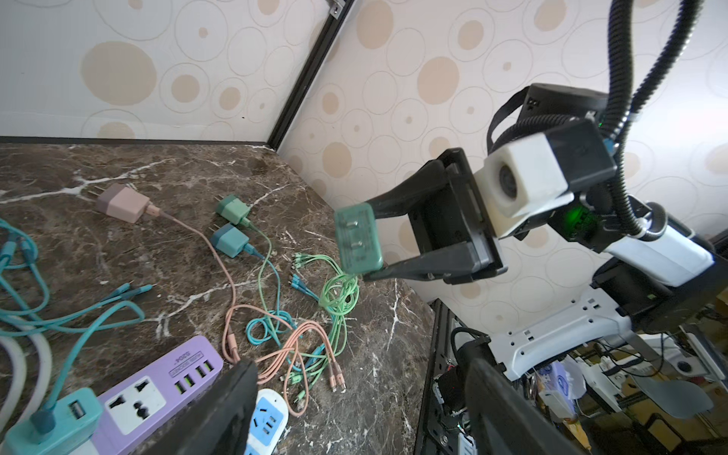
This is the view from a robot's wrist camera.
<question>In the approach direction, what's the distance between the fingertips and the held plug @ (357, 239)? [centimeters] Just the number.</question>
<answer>9.0</answer>
